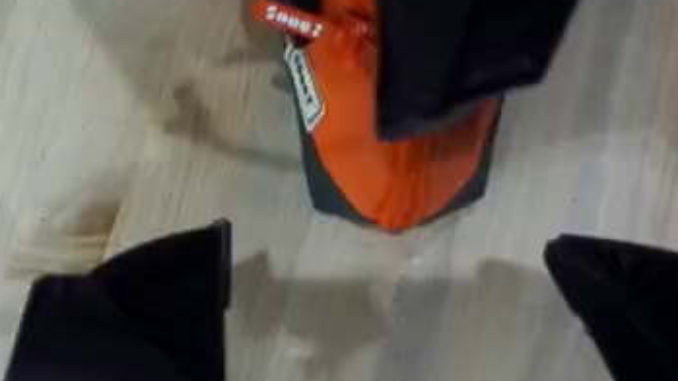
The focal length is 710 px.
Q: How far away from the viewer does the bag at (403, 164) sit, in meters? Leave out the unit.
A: 0.276
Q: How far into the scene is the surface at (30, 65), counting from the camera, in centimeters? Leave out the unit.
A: 35.1
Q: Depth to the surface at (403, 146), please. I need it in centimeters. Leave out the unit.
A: 26.9
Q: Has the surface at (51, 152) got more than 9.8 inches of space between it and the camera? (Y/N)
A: Y
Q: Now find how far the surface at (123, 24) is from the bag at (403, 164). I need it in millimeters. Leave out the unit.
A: 174
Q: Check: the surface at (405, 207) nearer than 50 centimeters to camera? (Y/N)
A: Y
